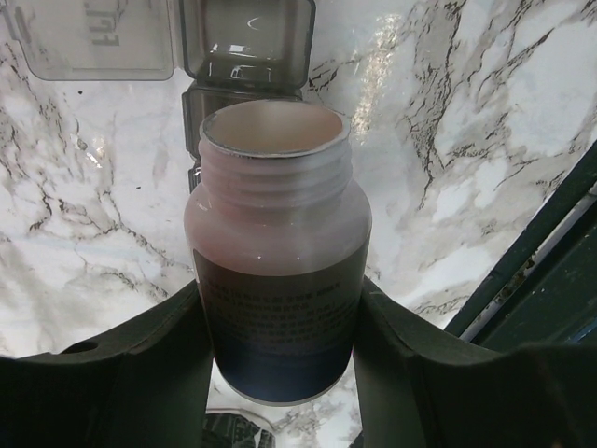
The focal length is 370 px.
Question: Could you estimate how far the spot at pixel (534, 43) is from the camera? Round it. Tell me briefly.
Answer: The spot at pixel (534, 43) sits 5 inches from the camera.

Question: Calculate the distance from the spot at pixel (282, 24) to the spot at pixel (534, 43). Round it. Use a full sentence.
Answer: The spot at pixel (534, 43) lies at a distance from the spot at pixel (282, 24) of about 4 inches.

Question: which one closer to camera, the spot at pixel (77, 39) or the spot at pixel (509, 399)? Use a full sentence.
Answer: Of the spot at pixel (77, 39) and the spot at pixel (509, 399), the one in front from the camera's view is the spot at pixel (509, 399).

